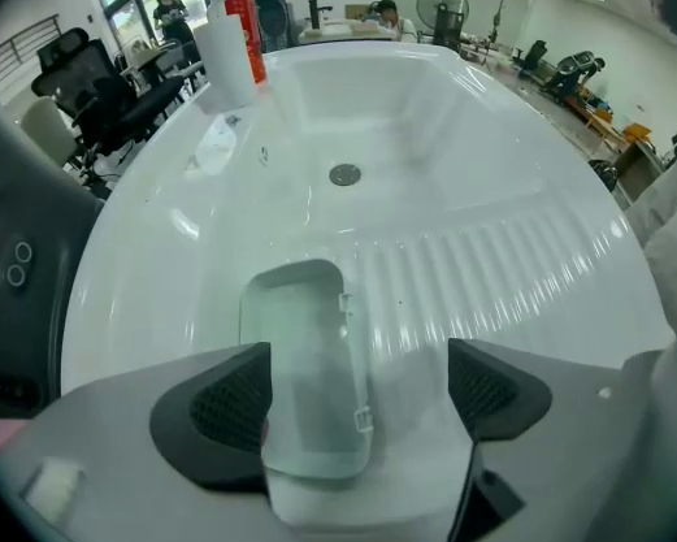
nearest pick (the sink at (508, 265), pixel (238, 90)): the sink at (508, 265)
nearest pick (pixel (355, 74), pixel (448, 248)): pixel (448, 248)
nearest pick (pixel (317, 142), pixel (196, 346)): pixel (196, 346)
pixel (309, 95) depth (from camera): 11.9 inches
